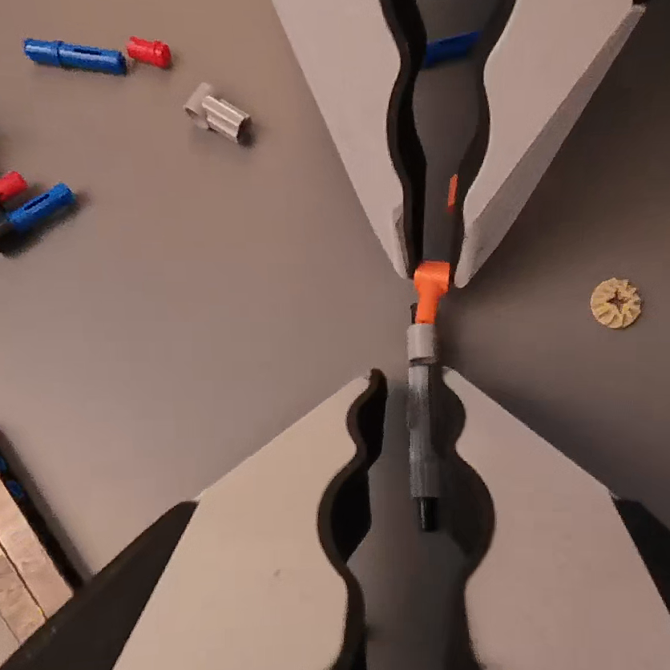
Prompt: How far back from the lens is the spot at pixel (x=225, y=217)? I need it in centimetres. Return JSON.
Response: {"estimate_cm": 17.7}

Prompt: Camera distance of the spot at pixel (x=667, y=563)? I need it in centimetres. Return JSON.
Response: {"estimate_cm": 7.5}

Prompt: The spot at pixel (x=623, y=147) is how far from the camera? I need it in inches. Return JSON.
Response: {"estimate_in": 6.9}

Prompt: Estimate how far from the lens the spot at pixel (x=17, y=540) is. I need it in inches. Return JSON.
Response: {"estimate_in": 5.9}

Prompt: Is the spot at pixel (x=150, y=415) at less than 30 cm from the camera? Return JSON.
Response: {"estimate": true}

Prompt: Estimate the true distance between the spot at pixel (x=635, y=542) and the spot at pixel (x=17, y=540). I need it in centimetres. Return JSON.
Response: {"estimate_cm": 13.4}

